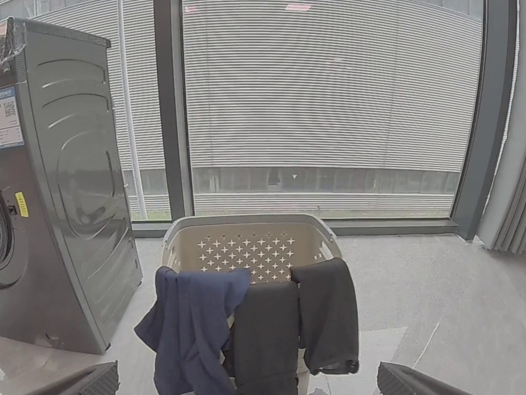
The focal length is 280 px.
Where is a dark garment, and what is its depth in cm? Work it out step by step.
Pixel: (328, 304)
Edges: (300, 322), (357, 313)
Size in pixels = √((357 − 300)² + (322 − 313)²) = 58 px
Physical size ≈ 10.8 cm
Depth = focal length × physical size / size in pixels = 280 × 10.8 / 58 = 52.1 cm
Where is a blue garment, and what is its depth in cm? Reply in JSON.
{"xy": [184, 327], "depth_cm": 50.3}
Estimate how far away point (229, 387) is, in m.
0.548
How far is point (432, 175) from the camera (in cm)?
126.0
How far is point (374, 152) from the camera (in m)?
1.217
